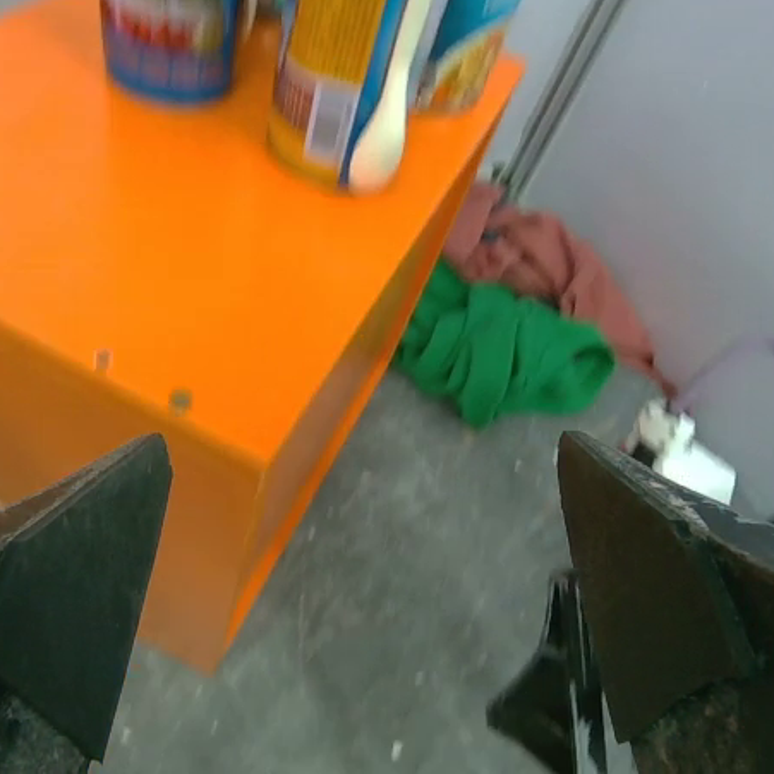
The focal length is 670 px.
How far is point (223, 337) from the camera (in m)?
0.25
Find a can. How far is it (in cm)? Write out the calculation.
Pixel: (172, 2)
Edges: (102, 26), (241, 26)
Size in the image = 241 - 102 = 139 px
Physical size ≈ 6.2 cm
Depth = focal length * physical size / size in the image = 670 * 6.2 / 139 = 29.9 cm
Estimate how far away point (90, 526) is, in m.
0.11
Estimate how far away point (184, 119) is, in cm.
31.9
